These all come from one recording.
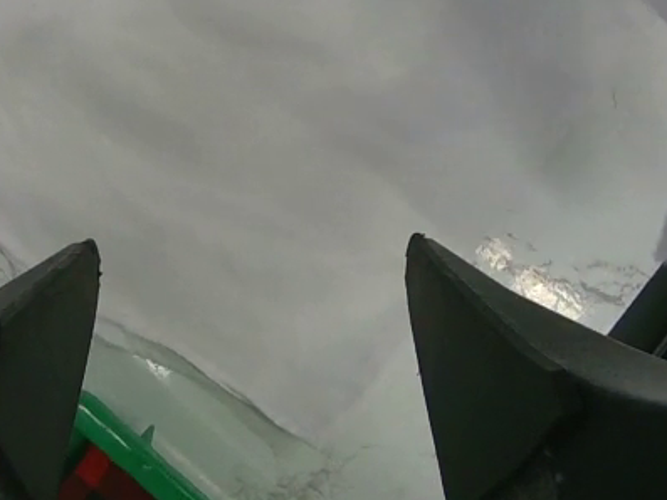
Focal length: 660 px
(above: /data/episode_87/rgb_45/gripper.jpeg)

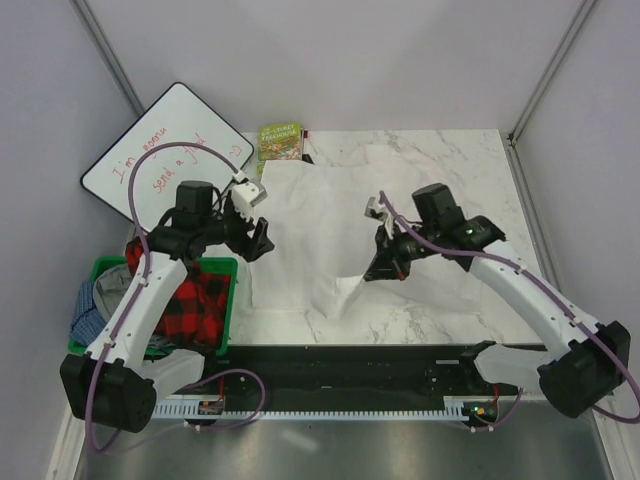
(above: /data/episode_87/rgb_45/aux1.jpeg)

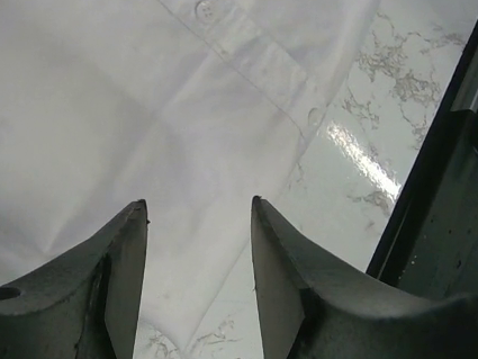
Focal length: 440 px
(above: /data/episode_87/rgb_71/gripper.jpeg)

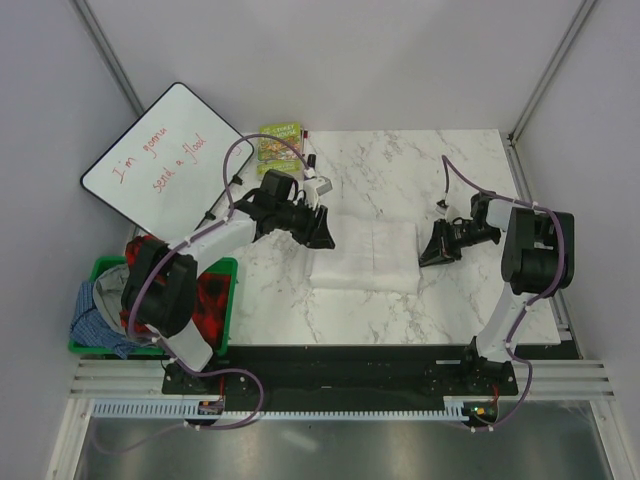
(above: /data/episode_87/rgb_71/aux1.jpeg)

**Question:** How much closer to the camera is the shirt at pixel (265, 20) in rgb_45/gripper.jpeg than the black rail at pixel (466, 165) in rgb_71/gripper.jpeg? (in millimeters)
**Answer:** 62 millimetres.

